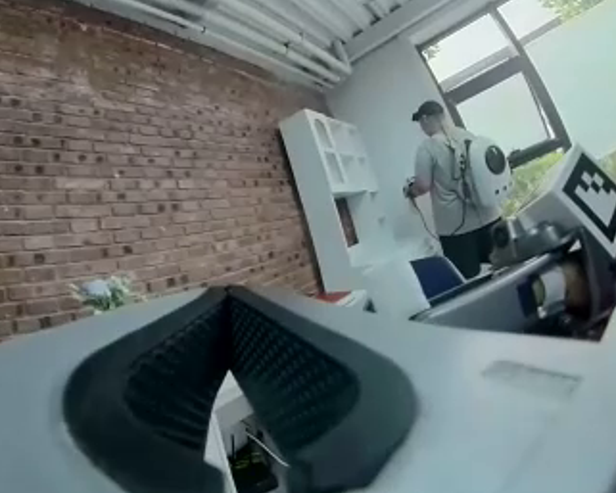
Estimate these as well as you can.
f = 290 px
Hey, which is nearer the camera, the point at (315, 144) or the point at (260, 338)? the point at (260, 338)
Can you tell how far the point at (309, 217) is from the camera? roughly 2.09 meters
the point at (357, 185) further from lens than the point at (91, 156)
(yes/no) yes
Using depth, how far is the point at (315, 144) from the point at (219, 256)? roughly 1.03 meters
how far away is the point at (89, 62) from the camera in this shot roughly 0.93 meters
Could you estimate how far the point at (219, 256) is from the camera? roughly 1.50 meters
